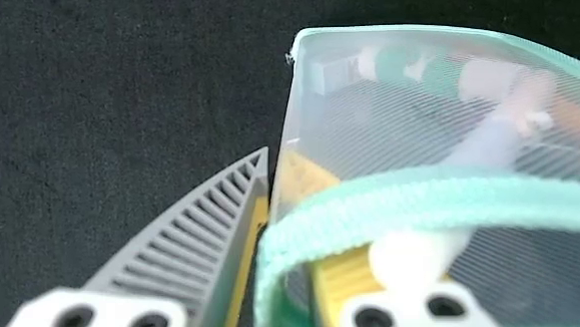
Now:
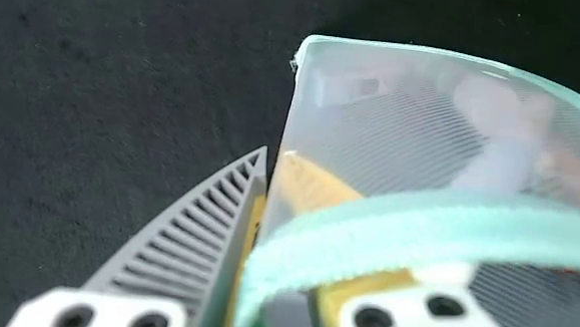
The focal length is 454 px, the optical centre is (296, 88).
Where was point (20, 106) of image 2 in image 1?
[1, 58]
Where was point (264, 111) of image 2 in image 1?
[251, 89]
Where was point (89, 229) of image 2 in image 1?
[57, 193]
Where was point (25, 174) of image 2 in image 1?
out of view
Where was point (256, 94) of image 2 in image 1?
[245, 71]
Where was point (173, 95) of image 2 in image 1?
[161, 63]
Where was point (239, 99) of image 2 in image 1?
[228, 74]
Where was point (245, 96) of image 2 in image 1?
[234, 72]
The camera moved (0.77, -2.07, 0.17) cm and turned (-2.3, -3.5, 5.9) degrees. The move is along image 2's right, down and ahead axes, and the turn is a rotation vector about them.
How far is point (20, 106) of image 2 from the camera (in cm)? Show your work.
Match in image 1: (1, 58)
Lens distortion: small
Without the rotation = (1, 58) rotated by (2.3, 3.5, -5.9) degrees = (36, 69)
Disparity in y = 69 - 106 = -37 px
Pixels from centre = 69 - 88 = -19 px
Depth = (focal length · move down - pixels from centre · move ahead) / disparity = (454 · (-2.07) - (-19) · 0.17) / (-37) = (-939.78 - (-3.23)) / (-37) = -936.55 / (-37) = 25.3 cm
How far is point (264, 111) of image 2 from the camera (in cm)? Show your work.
Match in image 1: (251, 89)
Lens distortion: small
Without the rotation = (251, 89) rotated by (2.3, 3.5, -5.9) degrees = (278, 74)
Disparity in y = 74 - 111 = -37 px
Pixels from centre = 74 - 88 = -14 px
Depth = (focal length · move down - pixels from centre · move ahead) / disparity = (454 · (-2.07) - (-14) · 0.17) / (-37) = (-939.78 - (-2.38)) / (-37) = -937.4 / (-37) = 25.3 cm
